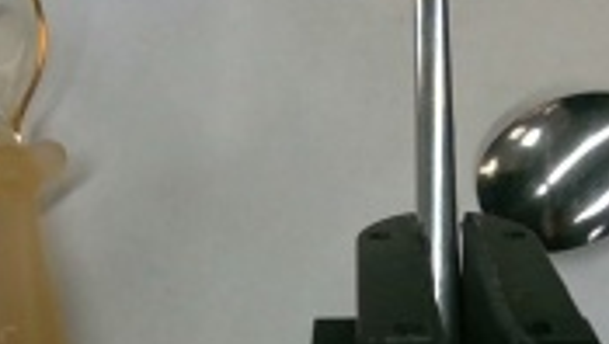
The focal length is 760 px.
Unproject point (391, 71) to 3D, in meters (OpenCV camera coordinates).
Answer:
(0.023, -0.026, 0.200)

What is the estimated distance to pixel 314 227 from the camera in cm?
18.7

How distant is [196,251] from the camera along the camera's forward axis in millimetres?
184

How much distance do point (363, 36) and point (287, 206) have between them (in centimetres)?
5.1

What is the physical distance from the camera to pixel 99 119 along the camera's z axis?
0.193 metres

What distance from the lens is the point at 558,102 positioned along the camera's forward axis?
0.618 ft

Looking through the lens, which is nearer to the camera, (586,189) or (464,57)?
(586,189)

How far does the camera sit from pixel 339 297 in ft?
0.596

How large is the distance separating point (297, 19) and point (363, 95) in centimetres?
2.7

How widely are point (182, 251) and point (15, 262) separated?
0.120 ft

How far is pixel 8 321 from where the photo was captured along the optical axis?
0.165 meters

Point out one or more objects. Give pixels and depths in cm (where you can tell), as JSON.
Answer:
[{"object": "thin metal chopstick", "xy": [426, 19]}, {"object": "amber plastic spoon", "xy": [12, 241], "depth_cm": 17.3}]

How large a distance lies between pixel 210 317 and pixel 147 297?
0.051 feet

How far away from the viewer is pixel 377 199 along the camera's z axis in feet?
0.621

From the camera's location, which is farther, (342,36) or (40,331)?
(342,36)

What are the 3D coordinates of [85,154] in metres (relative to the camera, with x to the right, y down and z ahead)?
(-0.053, -0.004, 0.191)

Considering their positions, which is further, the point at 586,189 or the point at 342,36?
the point at 342,36

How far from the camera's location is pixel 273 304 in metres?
0.181
